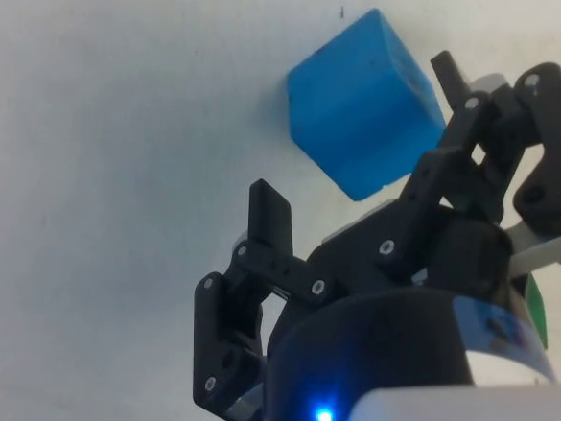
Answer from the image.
Of the two, point <147, 193> and point <305, 128>, which is closest to the camera?
A: point <147, 193> B: point <305, 128>
B
What is the direct line distance between the blue cube near <363, 104> and point <43, 377>?
A: 16.6cm B: 35.2cm
B
Give the depth of the blue cube near <363, 104> relative to the camera.
A: 31.5cm B: 15.8cm C: 22.3cm
C
the depth at point <70, 288>?
A: 37.7cm B: 97.3cm C: 60.6cm D: 23.5cm
A
How far back from the lens is point <539, 27>?
A: 15.9cm B: 25.7cm
B
how far away is point <43, 377> from the camera in this shot
A: 178.0cm B: 89.4cm C: 44.9cm D: 22.5cm
C
